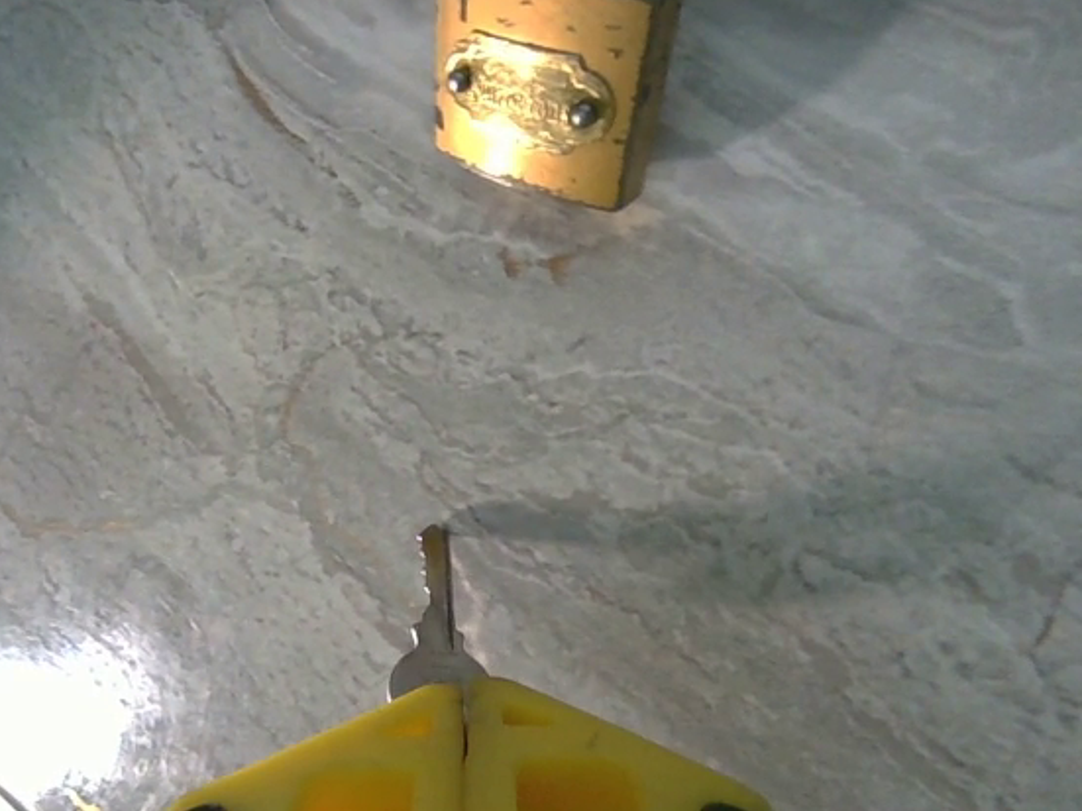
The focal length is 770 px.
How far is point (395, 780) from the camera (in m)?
0.071
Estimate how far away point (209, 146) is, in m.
0.139
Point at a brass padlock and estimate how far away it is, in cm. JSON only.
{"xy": [552, 46], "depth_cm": 8.8}
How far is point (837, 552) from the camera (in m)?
0.098
